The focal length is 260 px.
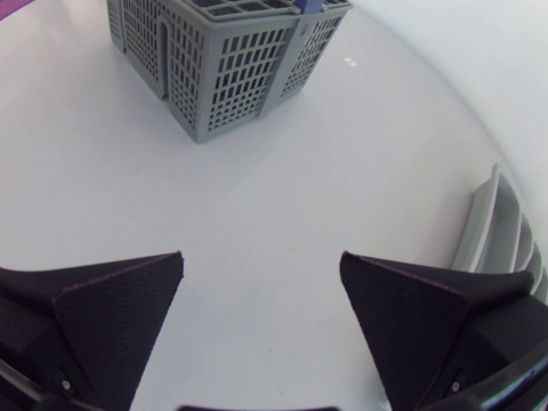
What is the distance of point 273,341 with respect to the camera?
0.170 m

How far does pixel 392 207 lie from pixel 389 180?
3.1 cm

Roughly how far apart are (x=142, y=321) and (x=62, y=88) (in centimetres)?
27.0

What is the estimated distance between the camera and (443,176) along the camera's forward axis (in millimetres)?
297

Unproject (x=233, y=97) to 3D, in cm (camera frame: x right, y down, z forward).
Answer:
(-2.9, -7.7, 17.2)

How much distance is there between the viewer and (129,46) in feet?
0.646

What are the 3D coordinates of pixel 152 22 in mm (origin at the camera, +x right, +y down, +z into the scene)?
(-88, -132, 138)

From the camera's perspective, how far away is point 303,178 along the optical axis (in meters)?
0.227

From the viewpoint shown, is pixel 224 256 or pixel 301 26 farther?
pixel 224 256

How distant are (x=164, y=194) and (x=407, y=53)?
53.2cm

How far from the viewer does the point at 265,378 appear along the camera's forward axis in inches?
6.23

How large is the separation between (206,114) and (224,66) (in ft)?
0.142

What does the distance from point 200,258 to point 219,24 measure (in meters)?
0.149

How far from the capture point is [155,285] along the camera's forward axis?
76 mm

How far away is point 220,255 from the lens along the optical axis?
183mm

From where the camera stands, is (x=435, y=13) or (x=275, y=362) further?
(x=435, y=13)

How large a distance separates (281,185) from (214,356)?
0.145 meters

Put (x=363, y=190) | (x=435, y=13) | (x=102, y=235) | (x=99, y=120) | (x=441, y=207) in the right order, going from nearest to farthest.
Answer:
(x=102, y=235) → (x=99, y=120) → (x=363, y=190) → (x=441, y=207) → (x=435, y=13)

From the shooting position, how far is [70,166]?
16.7 centimetres

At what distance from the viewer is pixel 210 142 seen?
213 mm

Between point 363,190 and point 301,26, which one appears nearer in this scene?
point 301,26

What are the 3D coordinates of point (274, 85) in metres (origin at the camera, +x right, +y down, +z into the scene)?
(0.001, -0.094, 0.187)

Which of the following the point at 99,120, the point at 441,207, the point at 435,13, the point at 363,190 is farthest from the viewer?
the point at 435,13
